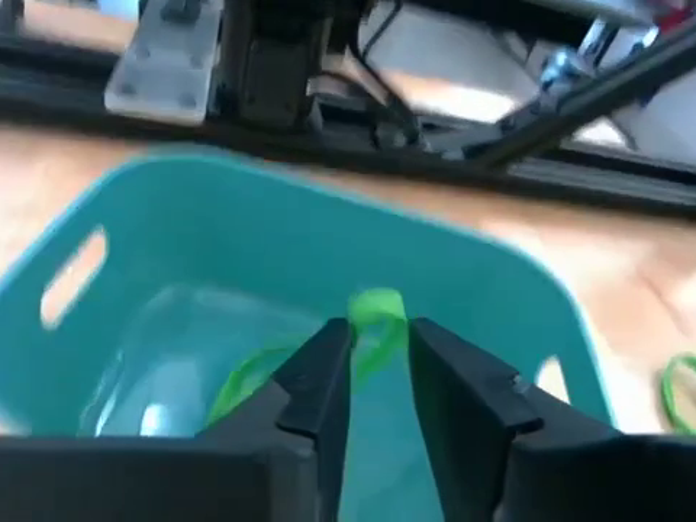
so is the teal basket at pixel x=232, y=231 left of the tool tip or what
Yes
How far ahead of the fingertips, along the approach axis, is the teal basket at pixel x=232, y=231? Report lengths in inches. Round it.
Roughly 3 inches
